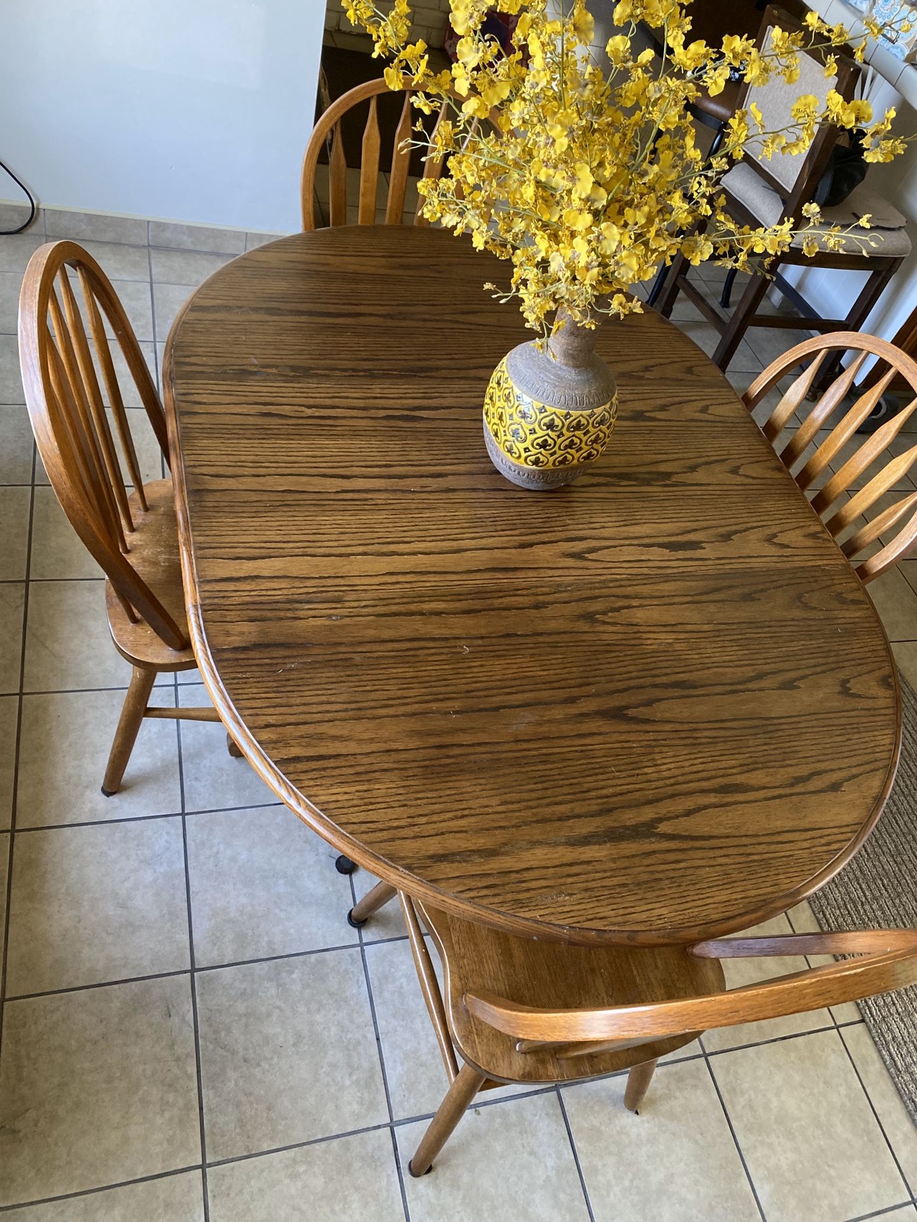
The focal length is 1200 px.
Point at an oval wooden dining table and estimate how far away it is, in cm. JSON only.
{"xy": [514, 611], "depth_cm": 189.5}
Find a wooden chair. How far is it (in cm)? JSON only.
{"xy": [98, 472], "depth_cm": 205.1}
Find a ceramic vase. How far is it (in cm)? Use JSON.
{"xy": [549, 410], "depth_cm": 189.5}
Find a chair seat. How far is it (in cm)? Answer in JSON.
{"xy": [556, 990], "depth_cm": 190.7}
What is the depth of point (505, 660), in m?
1.832
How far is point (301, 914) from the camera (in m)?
2.465
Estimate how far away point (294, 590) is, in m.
1.828
